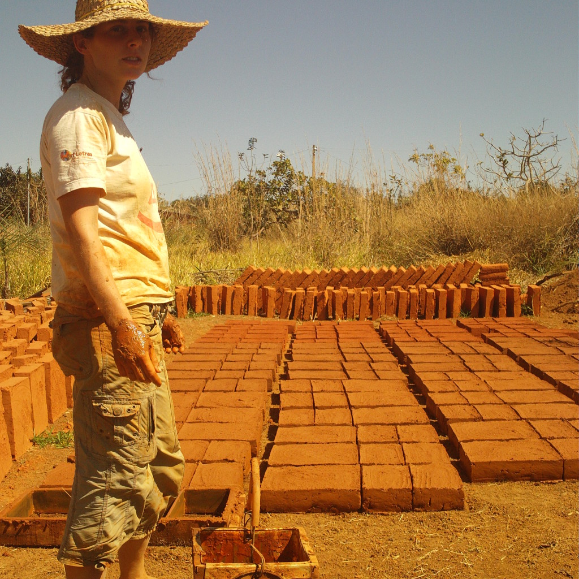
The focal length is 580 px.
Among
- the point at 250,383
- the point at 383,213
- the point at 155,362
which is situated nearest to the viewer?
the point at 155,362

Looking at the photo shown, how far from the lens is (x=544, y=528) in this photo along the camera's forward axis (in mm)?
2537

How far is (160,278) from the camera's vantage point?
6.33 ft

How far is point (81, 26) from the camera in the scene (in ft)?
5.74

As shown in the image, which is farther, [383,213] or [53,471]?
[383,213]

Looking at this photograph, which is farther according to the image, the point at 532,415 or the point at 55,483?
the point at 532,415

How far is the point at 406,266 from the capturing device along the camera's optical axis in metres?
10.4

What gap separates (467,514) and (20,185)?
1740 cm

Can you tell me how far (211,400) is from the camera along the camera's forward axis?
3939 mm

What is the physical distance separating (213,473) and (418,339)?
318 cm

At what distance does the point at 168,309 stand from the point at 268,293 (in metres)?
5.37

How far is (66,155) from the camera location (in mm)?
1659

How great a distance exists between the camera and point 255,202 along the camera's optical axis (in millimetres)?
13766

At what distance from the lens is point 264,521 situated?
2.67 metres

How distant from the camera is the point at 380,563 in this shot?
234 centimetres

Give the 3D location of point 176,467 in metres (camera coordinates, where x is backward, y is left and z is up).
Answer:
(-2.11, 0.41, -0.65)

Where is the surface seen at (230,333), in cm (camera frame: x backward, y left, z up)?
(-588, 60, -44)

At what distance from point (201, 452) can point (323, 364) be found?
70.9 inches

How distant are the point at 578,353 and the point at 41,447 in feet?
13.7

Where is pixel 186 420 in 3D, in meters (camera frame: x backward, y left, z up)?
(-3.57, 0.64, -0.81)

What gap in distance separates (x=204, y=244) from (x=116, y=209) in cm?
1052

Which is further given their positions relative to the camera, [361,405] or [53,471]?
[361,405]

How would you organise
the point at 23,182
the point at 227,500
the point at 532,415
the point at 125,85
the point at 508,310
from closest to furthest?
the point at 125,85, the point at 227,500, the point at 532,415, the point at 508,310, the point at 23,182
